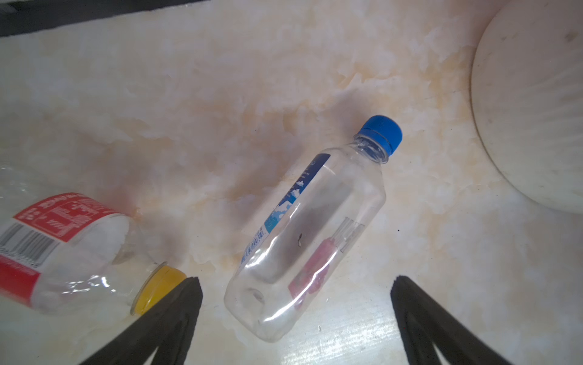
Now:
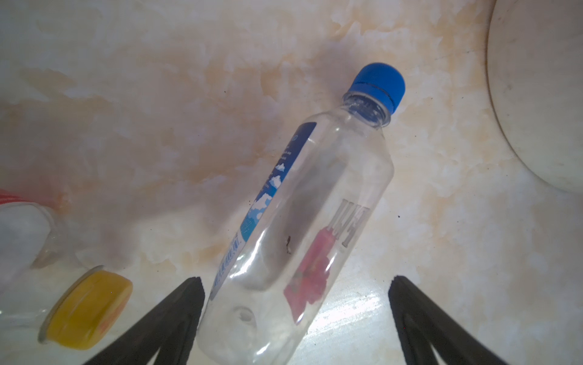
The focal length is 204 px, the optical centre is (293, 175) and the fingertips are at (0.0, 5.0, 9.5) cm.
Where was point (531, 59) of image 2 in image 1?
[505, 101]
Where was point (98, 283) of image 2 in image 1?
[167, 274]
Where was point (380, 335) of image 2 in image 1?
[384, 336]
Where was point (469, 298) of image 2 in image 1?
[468, 307]
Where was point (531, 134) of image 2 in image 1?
[514, 160]
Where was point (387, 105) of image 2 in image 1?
[386, 148]
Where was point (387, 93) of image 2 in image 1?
[387, 140]
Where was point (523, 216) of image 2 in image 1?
[515, 232]
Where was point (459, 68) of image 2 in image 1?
[447, 105]
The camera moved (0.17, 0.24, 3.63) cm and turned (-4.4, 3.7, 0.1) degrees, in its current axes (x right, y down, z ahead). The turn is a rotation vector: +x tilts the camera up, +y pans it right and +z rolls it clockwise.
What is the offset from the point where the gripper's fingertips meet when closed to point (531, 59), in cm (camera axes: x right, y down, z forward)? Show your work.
Same point in image 1: (505, 101)
Lens distortion: small
Without the rotation = (505, 101) rotated by (4.4, -3.7, -0.1) degrees = (485, 88)
Disparity in x = 485 - 531 = -46 px
Pixels from centre = 485 - 293 = 192 px
Depth = (focal length * move right - pixels from centre * move ahead) / disparity = (204 * 0.17 - 192 * 3.63) / (-46) = (34.68 - 696.96) / (-46) = -662.28 / (-46) = 14.4 cm
Right of the camera: about 17.0 cm
Down from the camera: about -7.7 cm
From the fingertips = (right, down, depth) - fingertips = (17.0, -7.7, 14.4) - (0.0, 5.0, 9.5) = (17.0, -12.7, 4.9) cm
Between the fingers? no
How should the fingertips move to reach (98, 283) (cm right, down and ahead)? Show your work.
Same point in image 1: (167, 274)
Lens distortion: small
Without the rotation = (167, 274) rotated by (4.4, -3.7, -0.1) degrees = (153, 259)
Disparity in x = 153 - 98 = 55 px
Pixels from centre = 153 - 293 = -140 px
Depth = (focal length * move right - pixels from centre * move ahead) / disparity = (204 * 0.17 - (-140) * 3.63) / 55 = (34.68 - (-508.2)) / 55 = 542.88 / 55 = 9.9 cm
Right of the camera: about -9.5 cm
Down from the camera: about 5.0 cm
From the fingertips = (right, down, depth) - fingertips = (-9.5, 5.0, 9.9) - (0.0, 5.0, 9.5) = (-9.5, 0.0, 0.4) cm
Between the fingers? no
